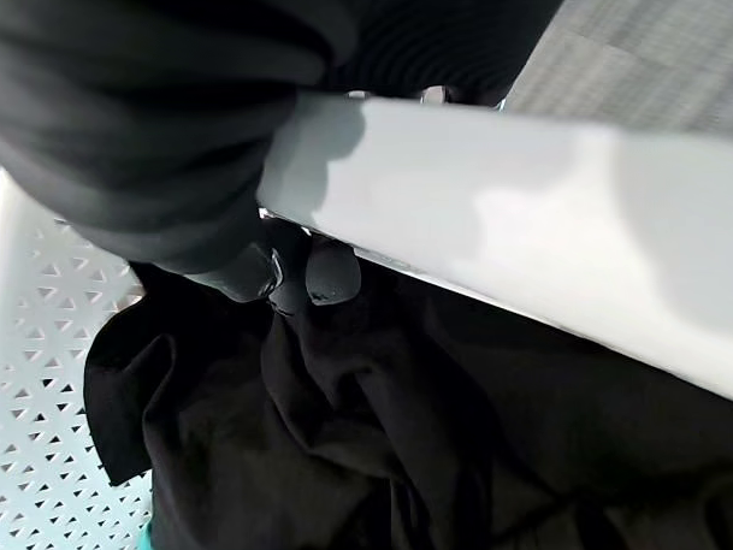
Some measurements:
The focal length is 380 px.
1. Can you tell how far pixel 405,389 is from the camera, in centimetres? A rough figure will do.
11 cm.
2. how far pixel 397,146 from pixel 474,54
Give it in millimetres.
28 mm.
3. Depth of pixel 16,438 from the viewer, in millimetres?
152 mm.
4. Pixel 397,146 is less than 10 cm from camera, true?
Yes.
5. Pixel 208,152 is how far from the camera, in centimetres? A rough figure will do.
6 cm.
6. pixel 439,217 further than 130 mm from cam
No.
